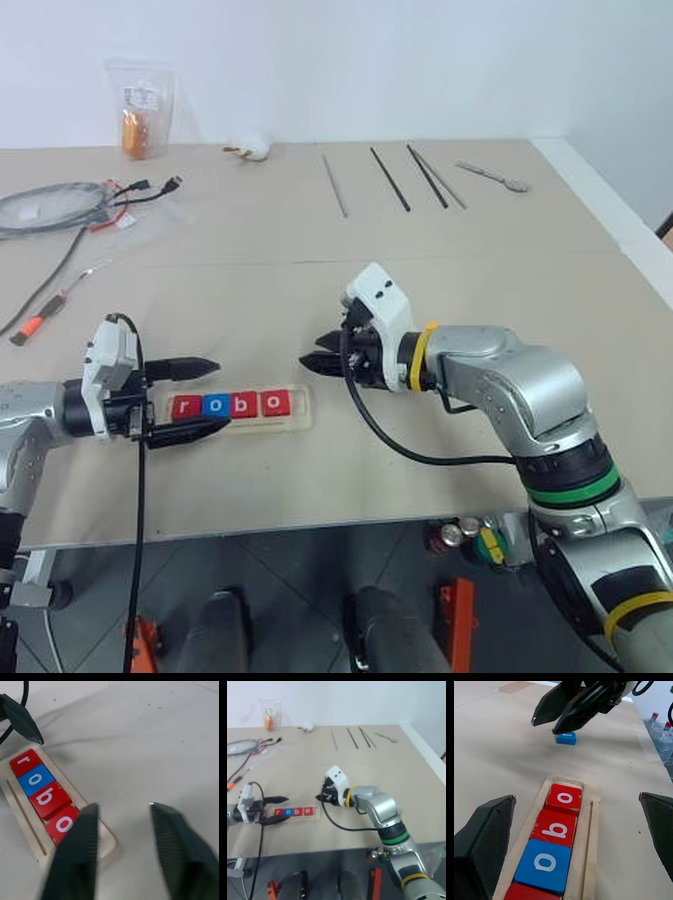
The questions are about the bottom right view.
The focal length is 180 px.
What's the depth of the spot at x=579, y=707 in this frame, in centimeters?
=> Roughly 15.4 cm.
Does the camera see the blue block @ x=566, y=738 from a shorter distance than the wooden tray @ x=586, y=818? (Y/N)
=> N
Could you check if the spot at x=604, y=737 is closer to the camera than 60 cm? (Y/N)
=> Y
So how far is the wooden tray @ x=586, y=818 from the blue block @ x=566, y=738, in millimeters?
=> About 157 mm, straight-line.
